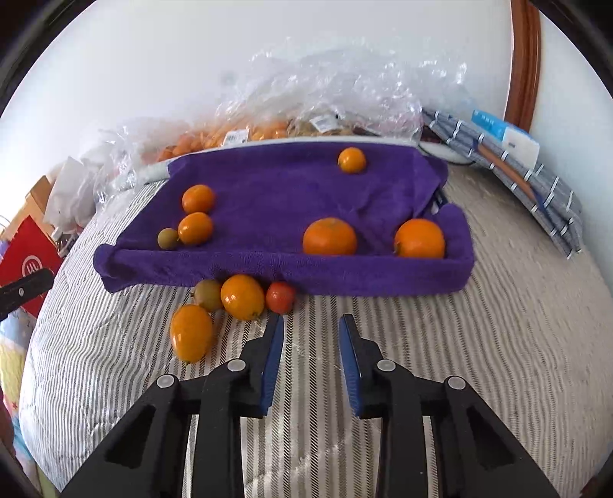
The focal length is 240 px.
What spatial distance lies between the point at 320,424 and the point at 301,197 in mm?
214

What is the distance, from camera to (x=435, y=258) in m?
0.144

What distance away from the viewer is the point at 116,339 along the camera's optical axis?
156mm

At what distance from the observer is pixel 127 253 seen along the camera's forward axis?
0.174 meters

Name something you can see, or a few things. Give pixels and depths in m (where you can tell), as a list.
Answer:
- tissue pack (509, 134)
- purple towel (276, 195): 0.259 m

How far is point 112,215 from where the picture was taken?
0.304 m

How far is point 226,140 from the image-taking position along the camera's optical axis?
368 mm

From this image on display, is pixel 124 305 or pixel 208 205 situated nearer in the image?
pixel 124 305

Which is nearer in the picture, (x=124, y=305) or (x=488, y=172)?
(x=124, y=305)

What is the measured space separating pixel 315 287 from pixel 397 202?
0.133 m

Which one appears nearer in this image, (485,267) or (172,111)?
(485,267)

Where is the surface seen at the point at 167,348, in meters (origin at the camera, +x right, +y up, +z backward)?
(-0.113, -0.070, -0.153)

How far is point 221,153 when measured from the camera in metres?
0.301

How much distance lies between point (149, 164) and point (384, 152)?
389 mm

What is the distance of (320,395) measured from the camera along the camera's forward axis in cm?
12.9

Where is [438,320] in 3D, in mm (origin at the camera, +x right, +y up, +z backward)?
(95, -44, -153)

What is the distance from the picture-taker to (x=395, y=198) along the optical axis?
23.6 cm

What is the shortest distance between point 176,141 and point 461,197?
502 mm
